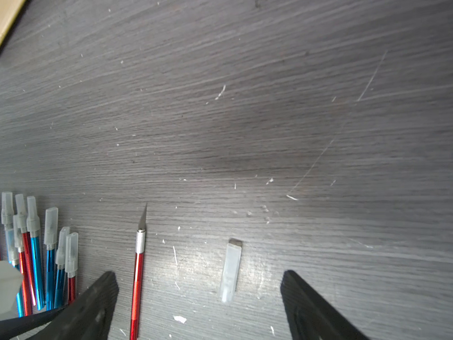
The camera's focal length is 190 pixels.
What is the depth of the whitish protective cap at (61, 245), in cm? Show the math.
Real size ≈ 4.5 cm
Edges: (59, 264), (65, 226)
Size in the image = √((65 − 59)² + (264 − 226)²) = 38 px
Distance from the camera = focal length × real size / size in the image = 190 × 4.5 / 38 = 22.5 cm
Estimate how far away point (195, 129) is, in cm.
15.7
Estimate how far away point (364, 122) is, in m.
0.115
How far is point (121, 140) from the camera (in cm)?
18.7
